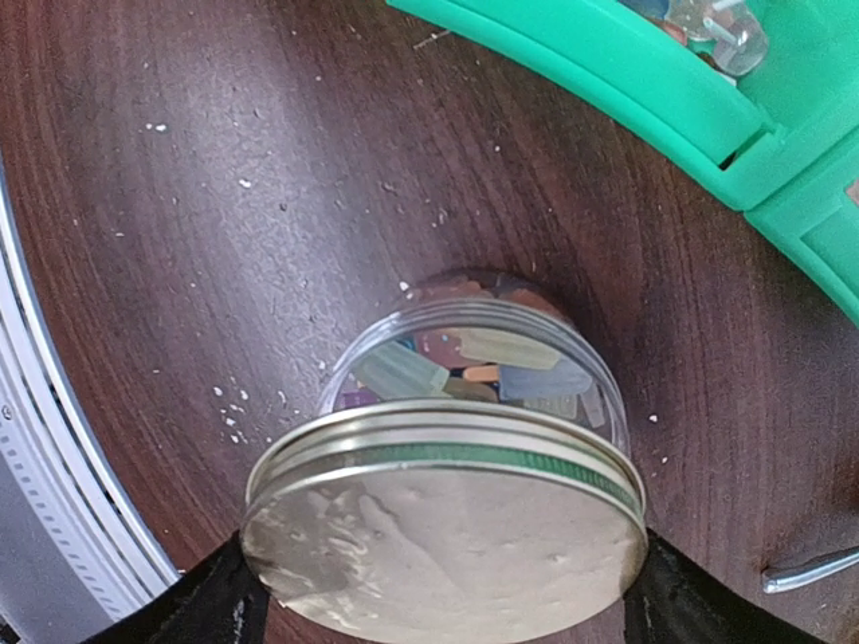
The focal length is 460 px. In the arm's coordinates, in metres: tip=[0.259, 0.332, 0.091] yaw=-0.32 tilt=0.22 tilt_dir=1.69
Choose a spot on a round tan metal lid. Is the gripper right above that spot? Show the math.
Round tan metal lid: pixel (443, 530)
Going straight down, the gripper lands at: (443, 562)
Gap right in the image ≈ 0.002 m
Gap up in the image ≈ 0.025 m
Image right, in the arm's axes = (cos(yaw), sin(yaw)) = (cos(-0.32), sin(-0.32)) = (0.949, -0.315)
Image up, in the arm's axes = (-sin(yaw), cos(yaw)) = (0.315, 0.949)
Move = gap right × image right + gap up × image up = 0.002 × (0.949, -0.315) + 0.025 × (0.315, 0.949) = (0.010, 0.023) m
New position = tip + move = (0.259, 0.332) + (0.010, 0.023) = (0.269, 0.355) m
Length of the move = √(0.010² + 0.023²) = 0.025 m
Lined up (within 0.02 m)? 0.025 ≥ 0.02, so no
